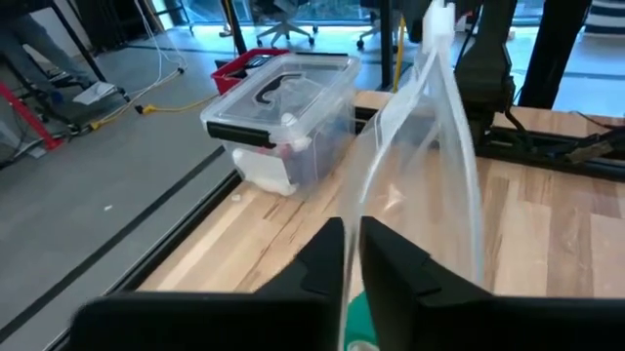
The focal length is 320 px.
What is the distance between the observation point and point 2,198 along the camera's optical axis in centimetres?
226.6

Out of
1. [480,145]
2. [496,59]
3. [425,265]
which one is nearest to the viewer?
[425,265]

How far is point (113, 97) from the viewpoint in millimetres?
3397

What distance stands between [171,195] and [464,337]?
7.251ft

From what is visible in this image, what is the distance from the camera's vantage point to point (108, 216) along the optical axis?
1.95m

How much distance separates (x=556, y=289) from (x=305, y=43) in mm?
3580

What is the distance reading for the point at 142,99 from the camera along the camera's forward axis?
3325 mm

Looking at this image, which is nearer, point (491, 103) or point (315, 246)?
point (315, 246)

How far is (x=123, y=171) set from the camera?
7.684ft

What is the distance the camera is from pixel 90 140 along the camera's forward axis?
2.80m

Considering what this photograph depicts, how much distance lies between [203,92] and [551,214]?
3336 mm

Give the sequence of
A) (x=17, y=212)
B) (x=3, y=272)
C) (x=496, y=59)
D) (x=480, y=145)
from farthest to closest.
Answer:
(x=17, y=212) > (x=3, y=272) > (x=480, y=145) > (x=496, y=59)

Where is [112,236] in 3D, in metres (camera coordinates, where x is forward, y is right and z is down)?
(1.812, -1.172, 0.337)

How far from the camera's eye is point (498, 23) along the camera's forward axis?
0.46 m

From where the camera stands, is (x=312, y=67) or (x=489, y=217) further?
(x=312, y=67)

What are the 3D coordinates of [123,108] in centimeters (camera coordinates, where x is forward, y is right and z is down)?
(320.2, -195.9, -71.4)

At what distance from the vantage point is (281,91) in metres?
0.55

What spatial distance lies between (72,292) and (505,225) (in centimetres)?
188.8

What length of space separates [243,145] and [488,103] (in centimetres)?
40.6

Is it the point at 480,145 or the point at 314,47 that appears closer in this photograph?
the point at 480,145

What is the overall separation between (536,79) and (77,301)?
6.589 ft

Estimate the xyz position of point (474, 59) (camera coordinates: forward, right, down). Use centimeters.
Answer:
(49.6, 25.2, -18.8)

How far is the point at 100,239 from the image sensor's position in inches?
71.01
